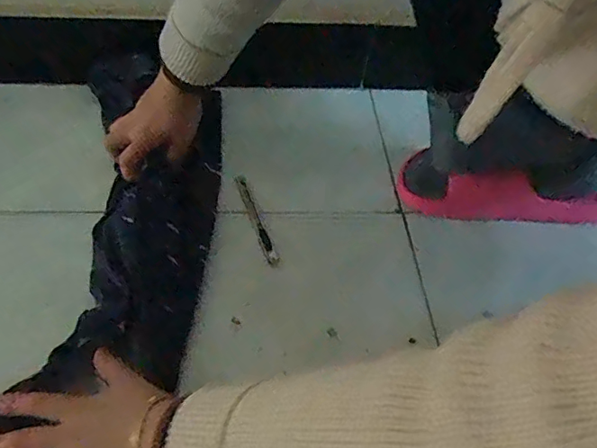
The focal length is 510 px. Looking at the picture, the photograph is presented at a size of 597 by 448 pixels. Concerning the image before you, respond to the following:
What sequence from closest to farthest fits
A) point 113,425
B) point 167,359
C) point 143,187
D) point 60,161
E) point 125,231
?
point 113,425
point 167,359
point 125,231
point 143,187
point 60,161

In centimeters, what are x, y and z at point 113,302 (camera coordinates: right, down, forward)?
(-16.4, 7.0, 43.8)

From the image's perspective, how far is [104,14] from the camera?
0.586 metres

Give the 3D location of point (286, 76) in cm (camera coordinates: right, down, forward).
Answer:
(-1.7, -19.8, 68.0)

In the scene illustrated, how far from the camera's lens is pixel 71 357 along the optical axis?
1.368ft

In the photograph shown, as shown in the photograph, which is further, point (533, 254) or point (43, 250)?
point (533, 254)

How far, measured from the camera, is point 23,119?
605mm

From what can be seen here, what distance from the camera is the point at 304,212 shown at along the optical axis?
0.581 m

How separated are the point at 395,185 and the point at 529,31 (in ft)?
1.320

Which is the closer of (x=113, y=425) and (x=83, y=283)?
(x=113, y=425)

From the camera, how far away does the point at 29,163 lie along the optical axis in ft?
1.891

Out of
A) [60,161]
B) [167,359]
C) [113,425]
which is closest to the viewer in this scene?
[113,425]

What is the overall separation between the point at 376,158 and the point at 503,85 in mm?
417

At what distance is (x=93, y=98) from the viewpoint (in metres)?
0.624

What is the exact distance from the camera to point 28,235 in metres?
0.507

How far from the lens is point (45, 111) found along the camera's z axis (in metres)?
0.615

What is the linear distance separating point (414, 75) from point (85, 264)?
48.9 centimetres

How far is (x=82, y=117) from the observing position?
2.025 feet

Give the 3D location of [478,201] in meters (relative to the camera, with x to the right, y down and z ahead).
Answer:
(0.199, -0.026, 0.582)

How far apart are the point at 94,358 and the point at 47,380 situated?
41 mm

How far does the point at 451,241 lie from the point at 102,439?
416 millimetres

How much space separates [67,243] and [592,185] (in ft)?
1.877
